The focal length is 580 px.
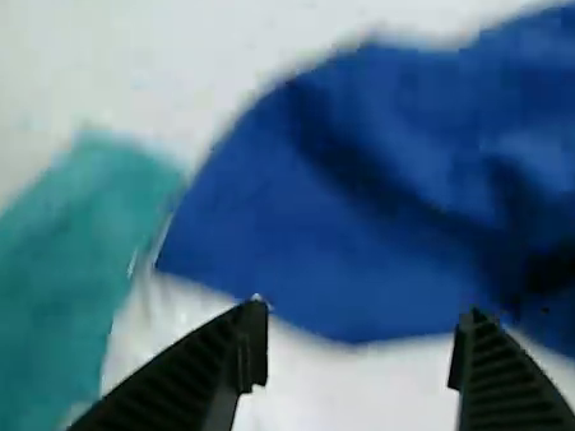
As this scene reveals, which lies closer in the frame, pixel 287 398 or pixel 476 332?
pixel 476 332

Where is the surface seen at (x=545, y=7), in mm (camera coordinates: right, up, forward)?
(112, 91, 257)

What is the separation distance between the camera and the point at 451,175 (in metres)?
0.267

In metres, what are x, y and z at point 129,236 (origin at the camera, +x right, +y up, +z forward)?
(-0.077, -0.010, 0.280)

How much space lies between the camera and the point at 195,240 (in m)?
0.290

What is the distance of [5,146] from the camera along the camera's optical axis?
300 mm

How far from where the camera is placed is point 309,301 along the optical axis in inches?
11.16

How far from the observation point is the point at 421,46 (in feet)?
0.872

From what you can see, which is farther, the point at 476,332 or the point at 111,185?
the point at 111,185

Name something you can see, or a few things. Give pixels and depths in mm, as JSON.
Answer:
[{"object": "teal shirt", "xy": [28, 309], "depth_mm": 278}, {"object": "blue shirt", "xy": [462, 181], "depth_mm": 267}]

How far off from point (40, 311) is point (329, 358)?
0.463 feet

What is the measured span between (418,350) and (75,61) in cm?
22.0

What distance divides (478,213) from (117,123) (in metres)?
0.179

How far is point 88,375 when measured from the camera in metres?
0.280

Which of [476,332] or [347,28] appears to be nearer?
[476,332]

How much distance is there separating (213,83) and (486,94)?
0.128 metres

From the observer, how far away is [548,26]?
25.8cm

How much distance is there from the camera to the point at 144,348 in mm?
287
